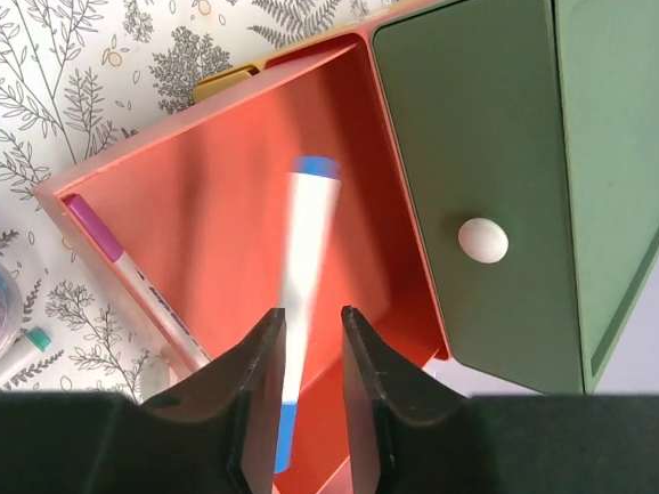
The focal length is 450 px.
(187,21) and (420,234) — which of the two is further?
(187,21)

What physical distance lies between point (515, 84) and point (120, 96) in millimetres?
216

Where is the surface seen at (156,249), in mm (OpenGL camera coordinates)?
(-81, -1, -206)

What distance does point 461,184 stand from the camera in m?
0.190

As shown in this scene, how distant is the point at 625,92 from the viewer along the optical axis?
0.203m

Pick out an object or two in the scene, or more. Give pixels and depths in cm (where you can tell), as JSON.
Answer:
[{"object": "open salmon-red drawer", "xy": [214, 162], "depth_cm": 22.0}, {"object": "blurred white marker", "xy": [308, 242]}]

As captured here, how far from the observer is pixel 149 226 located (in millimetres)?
202

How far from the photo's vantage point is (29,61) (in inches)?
8.88

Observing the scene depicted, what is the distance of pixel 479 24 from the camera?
151 mm

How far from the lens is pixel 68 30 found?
237 mm

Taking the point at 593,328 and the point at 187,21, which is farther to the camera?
the point at 187,21

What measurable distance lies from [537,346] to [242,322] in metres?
0.151

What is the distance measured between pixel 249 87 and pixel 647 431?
0.191 m

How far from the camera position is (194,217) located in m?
0.217

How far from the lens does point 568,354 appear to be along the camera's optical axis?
20.3 centimetres

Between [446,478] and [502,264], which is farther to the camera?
[502,264]

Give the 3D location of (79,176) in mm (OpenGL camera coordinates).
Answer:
(-82, 23, -144)

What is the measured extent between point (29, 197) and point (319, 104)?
0.541ft
